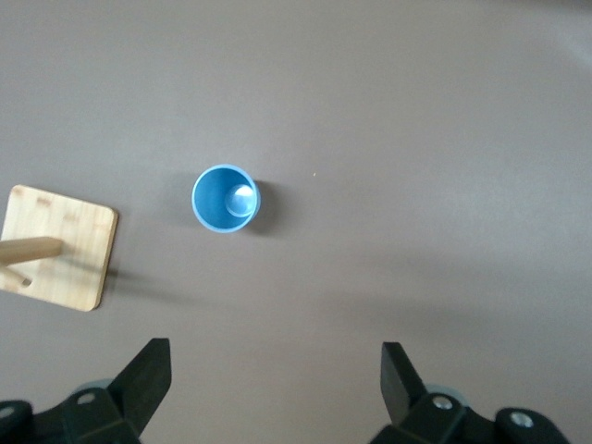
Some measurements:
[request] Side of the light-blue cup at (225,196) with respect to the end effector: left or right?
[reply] left
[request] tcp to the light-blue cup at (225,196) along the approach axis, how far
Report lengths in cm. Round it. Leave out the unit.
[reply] 35
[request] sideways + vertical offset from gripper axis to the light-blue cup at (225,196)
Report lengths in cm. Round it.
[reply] left: 9; up: 7
